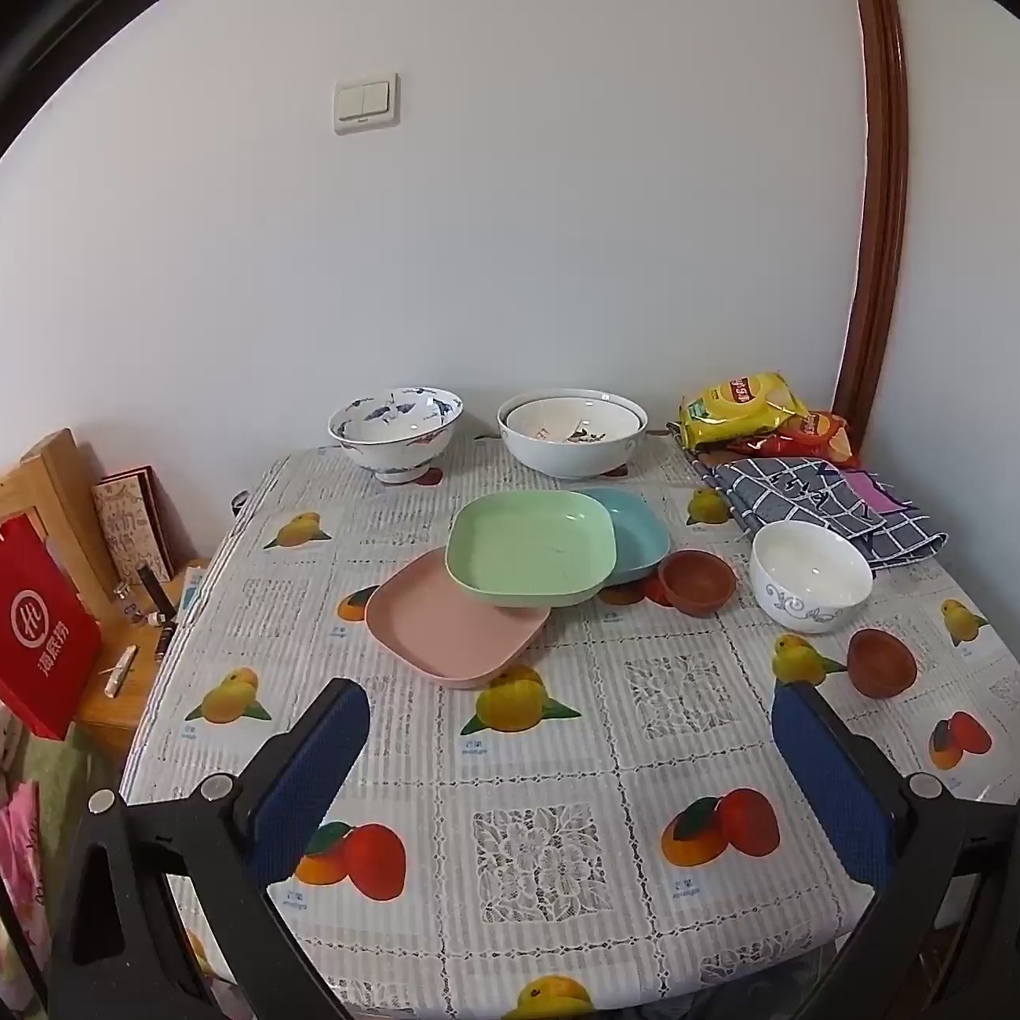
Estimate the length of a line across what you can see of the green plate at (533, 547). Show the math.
True span ≈ 14.7 cm
Edge pixels: (446, 548), (615, 548)
Span in the image = 615 − 446 = 169 px
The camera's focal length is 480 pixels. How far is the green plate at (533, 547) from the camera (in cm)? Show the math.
Distance from the camera = focal length × true span ÷ span in the image = 480 × 14.7 ÷ 169 = 41.8 cm
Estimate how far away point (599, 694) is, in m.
0.36
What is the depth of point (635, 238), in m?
0.59
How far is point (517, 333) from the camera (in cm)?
65.2
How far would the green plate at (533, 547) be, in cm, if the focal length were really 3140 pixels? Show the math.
Distance from the camera = focal length × true span ÷ span in the image = 3140 × 14.7 ÷ 169 = 273.1 cm
